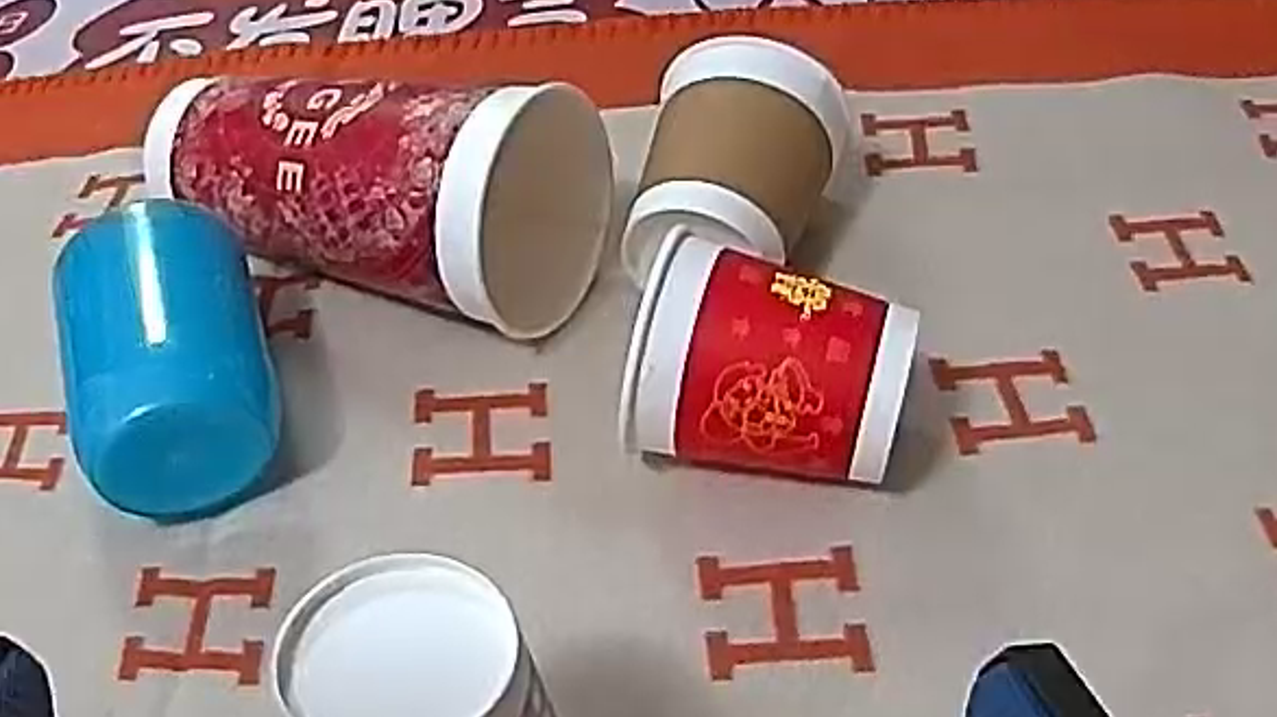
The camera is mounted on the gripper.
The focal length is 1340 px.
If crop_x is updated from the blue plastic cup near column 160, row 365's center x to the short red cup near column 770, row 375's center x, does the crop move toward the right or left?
Right

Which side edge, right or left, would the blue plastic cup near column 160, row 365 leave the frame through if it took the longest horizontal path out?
Right

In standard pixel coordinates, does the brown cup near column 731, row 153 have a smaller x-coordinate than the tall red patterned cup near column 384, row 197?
No

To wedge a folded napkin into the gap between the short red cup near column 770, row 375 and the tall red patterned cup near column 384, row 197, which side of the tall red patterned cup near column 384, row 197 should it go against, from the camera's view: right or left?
Right

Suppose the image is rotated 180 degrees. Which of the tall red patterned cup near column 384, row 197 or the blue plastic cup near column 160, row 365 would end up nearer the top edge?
The blue plastic cup

